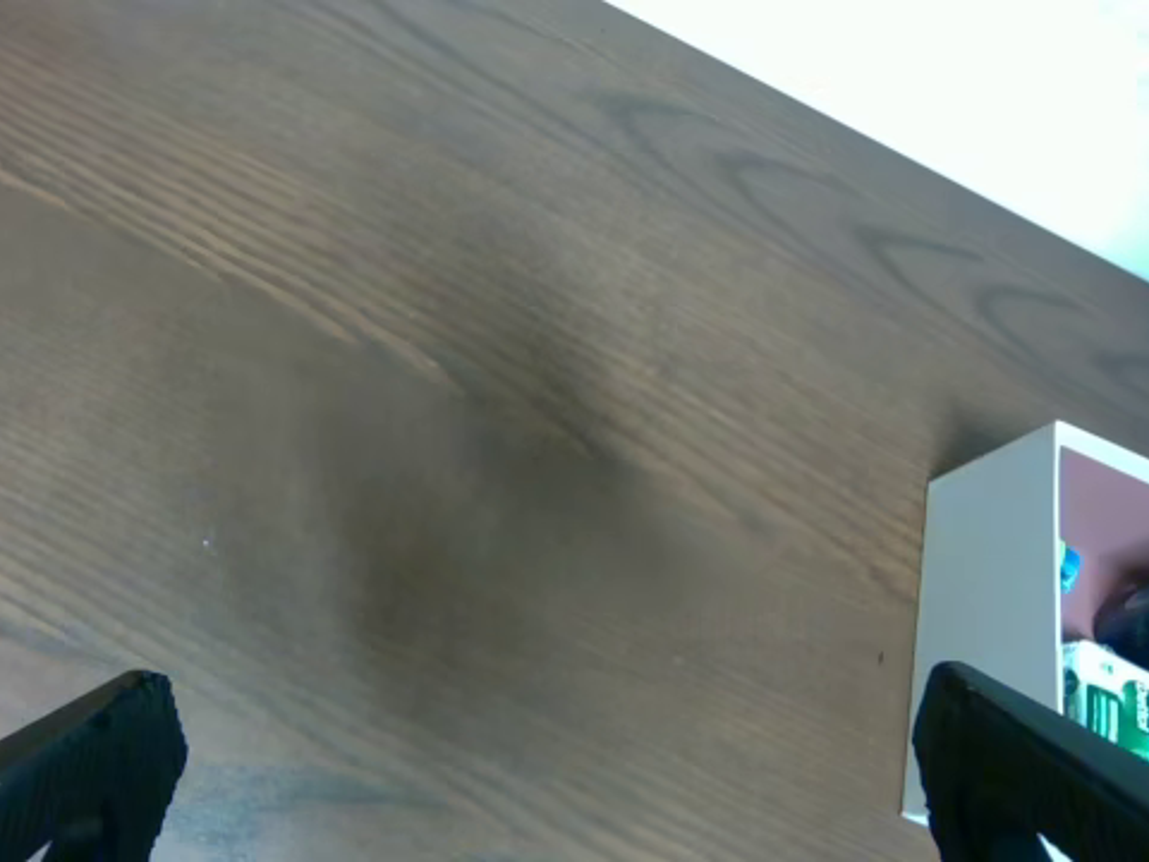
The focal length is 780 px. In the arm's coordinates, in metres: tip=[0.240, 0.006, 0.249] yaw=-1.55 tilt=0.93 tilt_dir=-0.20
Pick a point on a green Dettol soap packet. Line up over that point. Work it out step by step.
Green Dettol soap packet: at (1111, 693)
Going straight down, the gripper lands at: (353, 773)
Gap right in the image ~ 0.377 m
Gap up in the image ~ 0.040 m
Image right, in the arm's axes = (cos(yaw), sin(yaw)) = (cos(-1.55), sin(-1.55)) = (0.021, -1.000)
Image up, in the arm's axes = (-sin(yaw), cos(yaw)) = (1.000, 0.021)
Move = gap right * image right + gap up * image up = 0.377 * (0.021, -1.000) + 0.040 * (1.000, 0.021) = (0.048, -0.376) m
New position = tip + move = (0.240, 0.006) + (0.048, -0.376) = (0.288, -0.370) m
Distance to move = sqrt(0.048**2 + (-0.376)**2) = 0.379 m
Already lined up (within 0.02 m)? 0.379 >= 0.02, so no
